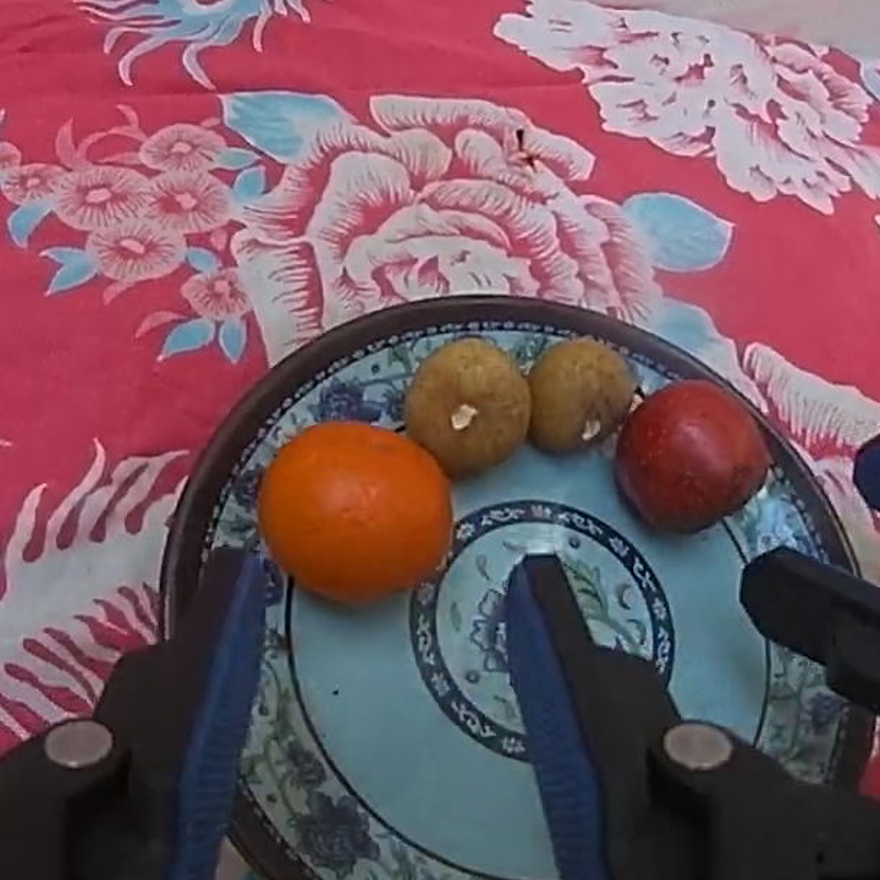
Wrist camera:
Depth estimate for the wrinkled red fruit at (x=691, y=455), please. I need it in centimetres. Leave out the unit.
16.8
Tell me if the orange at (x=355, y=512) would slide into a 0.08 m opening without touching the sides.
yes
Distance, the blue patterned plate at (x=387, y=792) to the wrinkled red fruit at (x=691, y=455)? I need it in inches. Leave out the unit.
3.4
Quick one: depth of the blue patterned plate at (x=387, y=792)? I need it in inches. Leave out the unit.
5.6
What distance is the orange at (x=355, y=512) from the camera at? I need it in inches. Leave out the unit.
5.8
